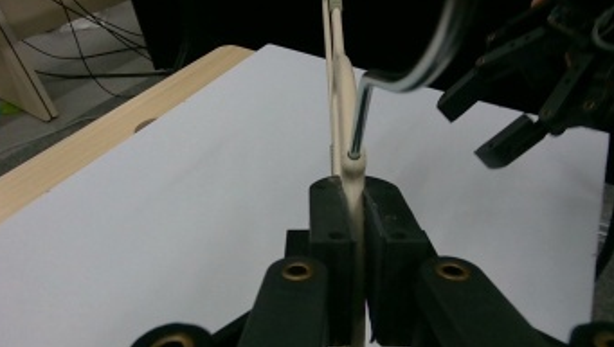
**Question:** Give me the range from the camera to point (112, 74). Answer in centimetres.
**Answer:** Roughly 182.8 centimetres.

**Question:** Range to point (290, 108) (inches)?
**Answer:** Roughly 20.1 inches.

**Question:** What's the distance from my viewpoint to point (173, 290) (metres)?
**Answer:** Roughly 0.324 metres.

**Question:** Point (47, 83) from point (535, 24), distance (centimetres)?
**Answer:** Roughly 203.5 centimetres.

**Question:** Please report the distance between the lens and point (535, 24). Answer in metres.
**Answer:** Roughly 0.275 metres.

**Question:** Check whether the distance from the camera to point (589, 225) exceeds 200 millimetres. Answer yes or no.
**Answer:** Yes.

